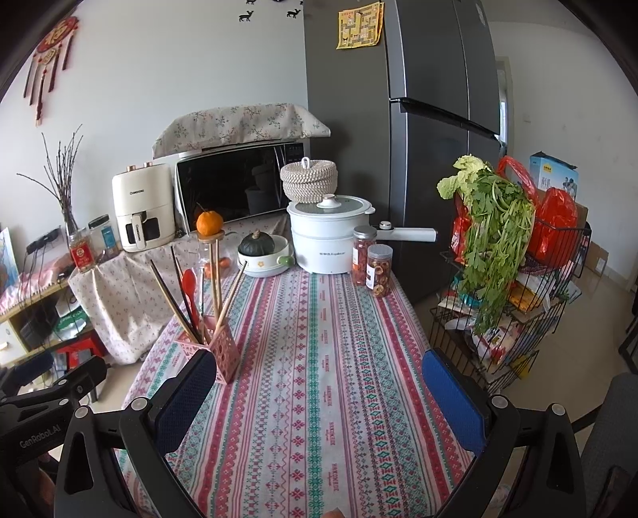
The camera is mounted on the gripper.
Compute the norm of the vector from the point at (285,248) to the point at (171,301). Answer in inches. Format: JSON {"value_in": 15.0}
Compute the norm of the vector from the point at (290,323) to the point at (168,297). Answer in inches. Format: JSON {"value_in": 10.4}
Compute the norm of the vector from the point at (222,95) to the point at (188,157). Answer in inches. Format: JSON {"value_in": 18.7}
Next: depth of the point at (222,95) minus depth of the point at (171,301). Answer in inches. Format: JSON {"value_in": 17.1}
